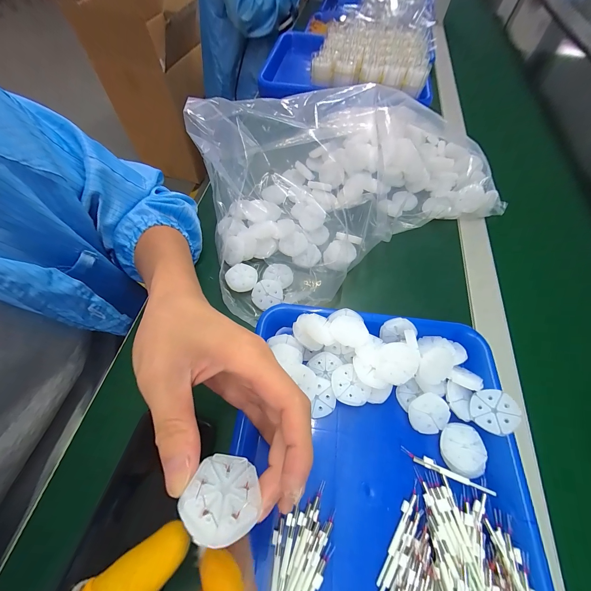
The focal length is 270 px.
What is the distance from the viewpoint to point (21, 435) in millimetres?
251

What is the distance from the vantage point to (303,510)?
0.752 ft

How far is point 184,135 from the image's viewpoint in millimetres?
1194

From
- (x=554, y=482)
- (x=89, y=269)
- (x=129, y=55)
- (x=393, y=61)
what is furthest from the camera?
(x=129, y=55)

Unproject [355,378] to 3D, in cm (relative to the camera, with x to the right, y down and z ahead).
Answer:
(5.8, 8.0, 25.7)

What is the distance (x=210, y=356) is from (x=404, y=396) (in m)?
0.20

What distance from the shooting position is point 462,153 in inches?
15.53

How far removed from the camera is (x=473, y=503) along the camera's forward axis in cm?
23.1

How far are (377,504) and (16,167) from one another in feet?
1.30

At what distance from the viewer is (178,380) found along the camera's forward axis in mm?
157

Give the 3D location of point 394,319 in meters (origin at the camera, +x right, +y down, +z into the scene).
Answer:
(0.107, 0.025, 0.288)

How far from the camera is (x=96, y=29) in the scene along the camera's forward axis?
989 mm

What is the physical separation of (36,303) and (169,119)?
1.26m

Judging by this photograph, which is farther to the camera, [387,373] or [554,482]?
[554,482]

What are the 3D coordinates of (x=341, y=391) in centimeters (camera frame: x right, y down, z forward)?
(4.3, 9.1, 25.3)

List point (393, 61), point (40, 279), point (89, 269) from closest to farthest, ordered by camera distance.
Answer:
point (40, 279) → point (89, 269) → point (393, 61)

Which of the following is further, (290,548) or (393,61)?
(393,61)

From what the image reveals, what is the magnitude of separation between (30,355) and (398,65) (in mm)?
680

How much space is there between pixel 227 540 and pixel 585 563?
1013 mm

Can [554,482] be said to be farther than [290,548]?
Yes

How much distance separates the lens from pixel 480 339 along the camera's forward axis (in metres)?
0.29

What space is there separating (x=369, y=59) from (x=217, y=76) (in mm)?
747

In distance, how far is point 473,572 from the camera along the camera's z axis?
0.20 m
